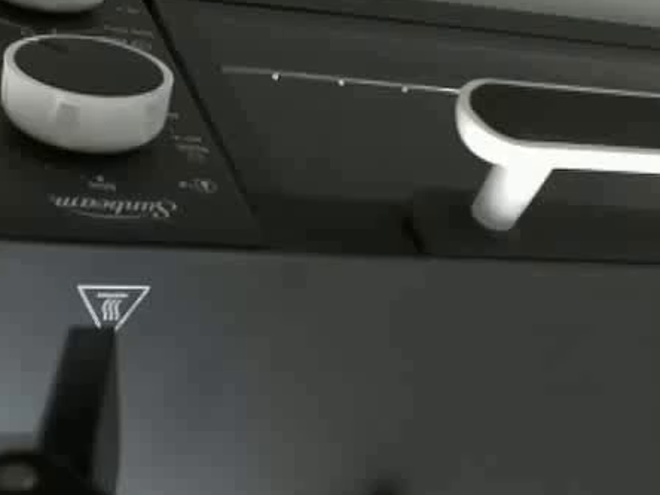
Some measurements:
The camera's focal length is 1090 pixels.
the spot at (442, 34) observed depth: 0.44 meters.
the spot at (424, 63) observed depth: 0.40 meters.
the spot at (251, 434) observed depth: 0.28 meters.
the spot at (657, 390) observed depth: 0.33 meters.
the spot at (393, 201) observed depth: 0.29 meters.
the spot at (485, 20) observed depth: 0.46 meters.
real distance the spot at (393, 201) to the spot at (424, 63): 0.12 meters.
